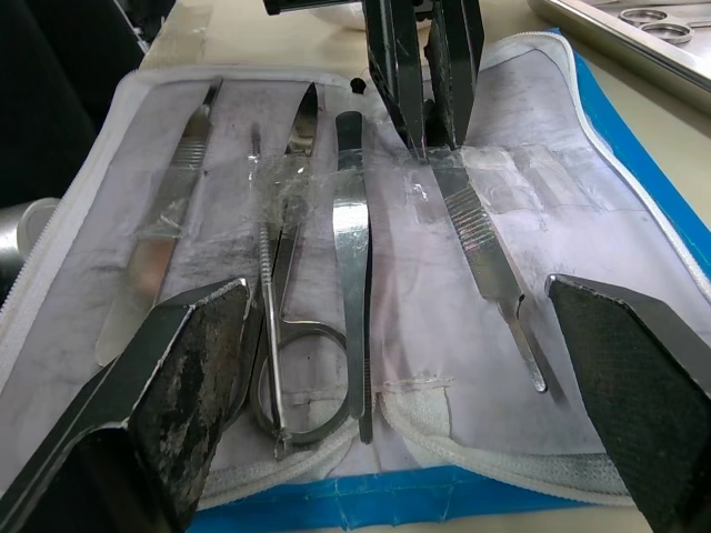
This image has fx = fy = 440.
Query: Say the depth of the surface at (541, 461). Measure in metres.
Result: Roughly 0.074m from the viewpoint.
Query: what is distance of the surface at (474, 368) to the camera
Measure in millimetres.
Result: I'd say 87mm.
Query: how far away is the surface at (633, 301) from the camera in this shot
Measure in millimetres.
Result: Close to 73mm.
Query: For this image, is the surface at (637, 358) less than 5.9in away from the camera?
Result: Yes.
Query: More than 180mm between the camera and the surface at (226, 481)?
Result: No.
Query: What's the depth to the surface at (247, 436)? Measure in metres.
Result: Estimated at 0.081m.
